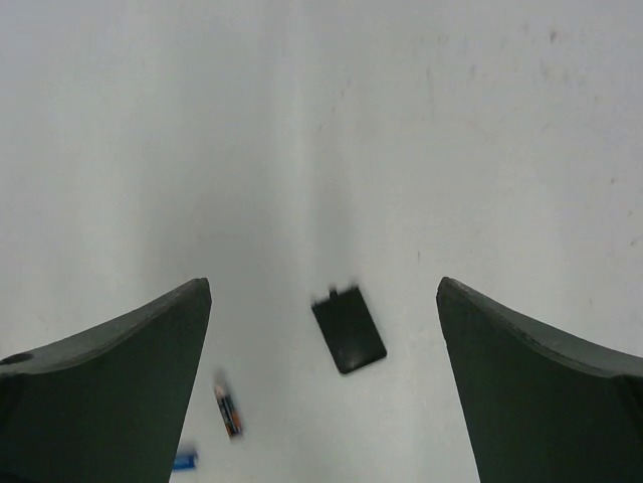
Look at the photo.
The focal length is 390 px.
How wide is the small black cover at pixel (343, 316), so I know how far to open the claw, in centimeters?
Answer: 3.8
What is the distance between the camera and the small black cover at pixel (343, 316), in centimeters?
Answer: 29.1
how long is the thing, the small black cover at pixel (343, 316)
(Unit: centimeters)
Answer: 5.9
